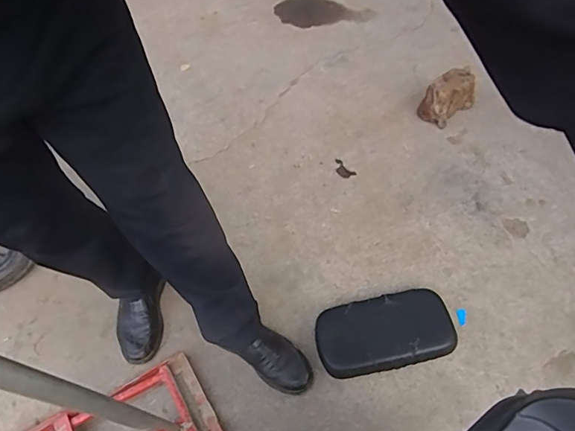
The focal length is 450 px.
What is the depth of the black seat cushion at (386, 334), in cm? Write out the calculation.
Edges: (316, 348), (450, 317)
Physical size ≈ 30.8 cm
Apparent size = √((450 − 316)² + (348 − 317)²) = 138 px
Depth = focal length × physical size / apparent size = 450 × 30.8 / 138 = 100.4 cm
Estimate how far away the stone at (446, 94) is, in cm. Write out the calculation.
Edges: (418, 117), (474, 75)
Physical size ≈ 20.3 cm
Apparent size = √((474 − 418)² + (117 − 75)²) = 70 px
Depth = focal length × physical size / apparent size = 450 × 20.3 / 70 = 130.5 cm
